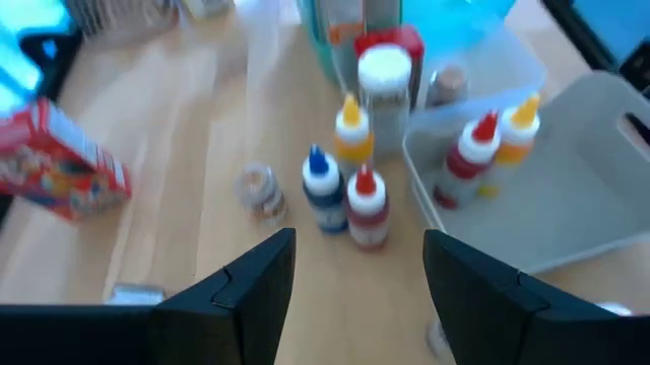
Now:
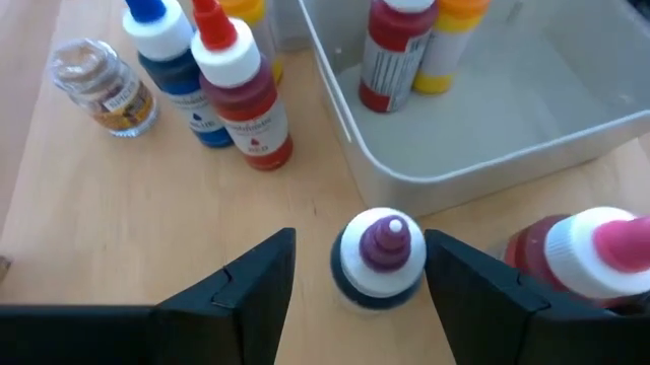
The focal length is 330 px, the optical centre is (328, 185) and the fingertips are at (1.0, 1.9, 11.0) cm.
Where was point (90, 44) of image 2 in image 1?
[259, 169]
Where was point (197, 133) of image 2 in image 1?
[322, 227]
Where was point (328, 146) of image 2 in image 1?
[413, 237]
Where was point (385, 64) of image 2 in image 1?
[458, 186]
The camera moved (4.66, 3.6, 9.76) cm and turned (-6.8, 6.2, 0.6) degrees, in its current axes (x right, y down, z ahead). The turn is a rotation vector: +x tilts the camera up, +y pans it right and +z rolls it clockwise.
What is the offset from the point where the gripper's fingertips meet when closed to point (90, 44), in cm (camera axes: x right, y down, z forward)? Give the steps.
Same point in image 1: (259, 169)
Lens distortion: small
Without the rotation = (259, 169) rotated by (6.8, -6.2, -0.6) degrees = (219, 129)
Parallax in x = 219 − 90 = 129 px
Pixels from centre = 219 − 328 = -109 px
Depth = (focal length × move right − pixels from centre × move ahead) / parallax = (330 × 4.66 − (-109) × 9.76) / 129 = (1537.8 − (-1063.84)) / 129 = 2601.64 / 129 = 20.2 cm
Right of the camera ≈ -14.7 cm
Down from the camera ≈ -8.8 cm
From the fingertips = (right, down, depth) − fingertips = (-14.7, -8.8, 20.2) − (1.0, 1.9, 11.0) = (-15.7, -10.7, 9.2) cm
Between the fingers? no
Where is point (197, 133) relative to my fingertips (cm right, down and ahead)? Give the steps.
Same point in image 1: (322, 227)
Lens distortion: small
Without the rotation = (322, 227) rotated by (6.8, -6.2, -0.6) degrees = (286, 188)
Parallax in x = 286 − 197 = 89 px
Pixels from centre = 286 − 328 = -42 px
Depth = (focal length × move right − pixels from centre × move ahead) / parallax = (330 × 4.66 − (-42) × 9.76) / 89 = (1537.8 − (-409.92)) / 89 = 1947.72 / 89 = 21.9 cm
Right of the camera = (x − centre x) × depth / focal length = (197 − 328) × 21.9 / 330 = -8.7 cm
Down from the camera = (y − centre y) × depth / focal length = (133 − 185) × 21.9 / 330 = -3.5 cm
From the fingertips = (right, down, depth) − fingertips = (-8.7, -3.5, 21.9) − (1.0, 1.9, 11.0) = (-9.7, -5.4, 10.9) cm
Between the fingers? no
